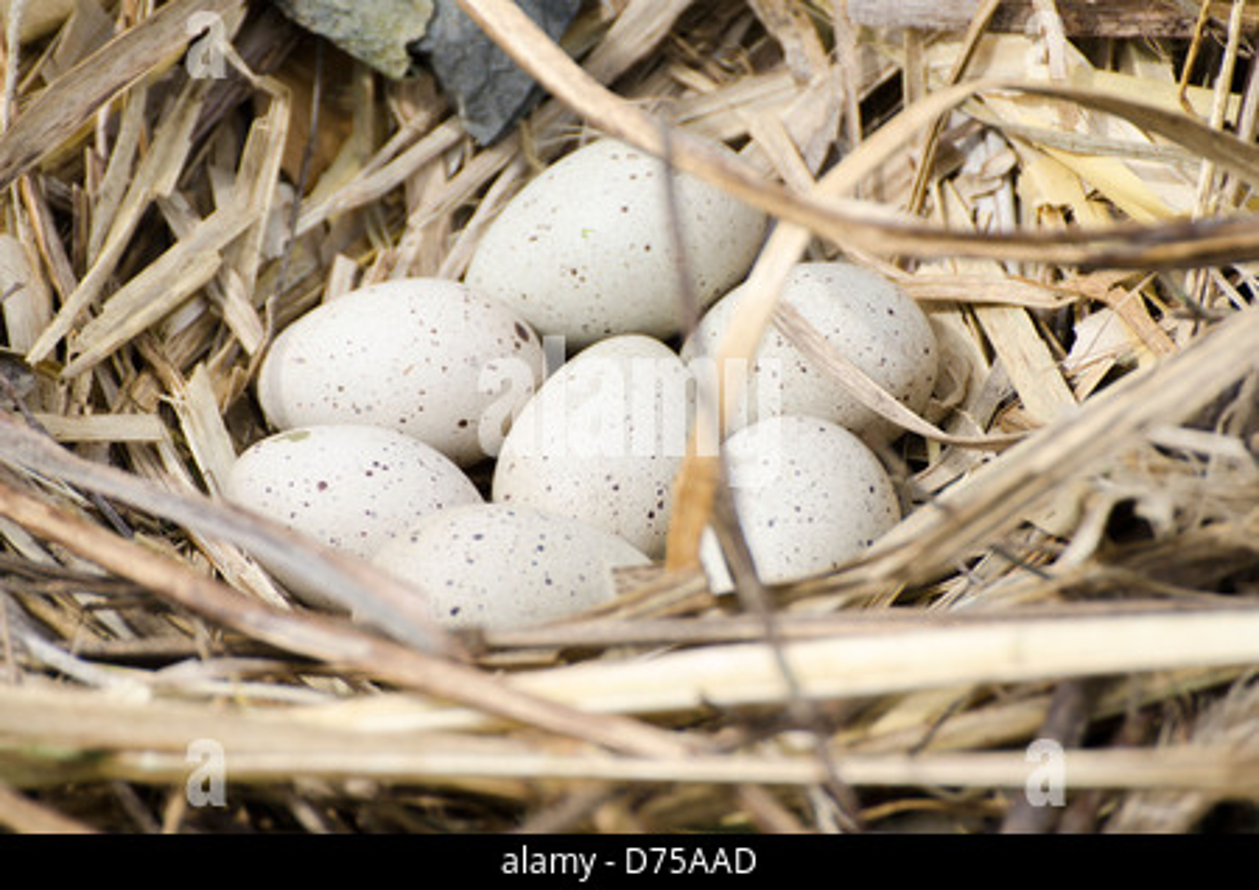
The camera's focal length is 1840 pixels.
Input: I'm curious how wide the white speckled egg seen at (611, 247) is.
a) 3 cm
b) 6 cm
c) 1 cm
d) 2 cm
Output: a
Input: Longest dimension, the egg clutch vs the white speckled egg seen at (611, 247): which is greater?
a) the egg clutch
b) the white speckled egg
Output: a
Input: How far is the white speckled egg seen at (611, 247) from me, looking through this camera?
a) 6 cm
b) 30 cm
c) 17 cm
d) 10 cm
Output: b
